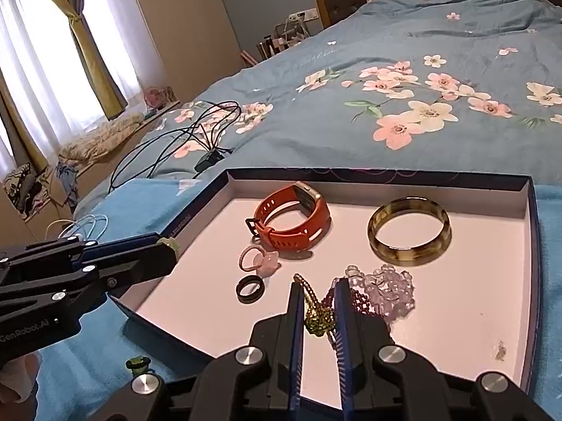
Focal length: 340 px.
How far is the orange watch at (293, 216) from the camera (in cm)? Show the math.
Physical size ≈ 6.0 cm
Opposite edges: (267, 245), (316, 191)
Size in the image = √((316 − 267)² + (245 − 191)²) = 73 px
Depth = focal length × physical size ÷ size in the image = 340 × 6.0 ÷ 73 = 27.9 cm
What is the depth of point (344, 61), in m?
0.865
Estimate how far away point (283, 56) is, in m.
1.392
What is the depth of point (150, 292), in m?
0.275
